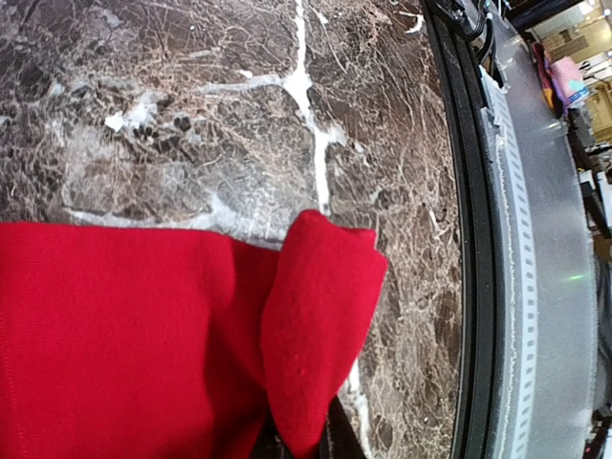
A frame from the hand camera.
closer to viewer the point at column 87, row 338 vs the point at column 221, row 191 = The point at column 87, row 338.
closer to viewer the point at column 579, row 227 vs the point at column 325, row 430 = The point at column 325, row 430.
closer to viewer the point at column 249, row 98 vs the point at column 445, row 266 = The point at column 249, row 98.
the point at column 445, row 266–the point at column 345, row 35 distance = 134 mm.
measured depth of the point at column 345, row 35 = 157 mm.
distance from the point at column 221, row 191 to the point at column 325, row 430 = 76 mm.
Distance (the point at column 249, row 98, the point at column 579, row 227) = 539 mm.
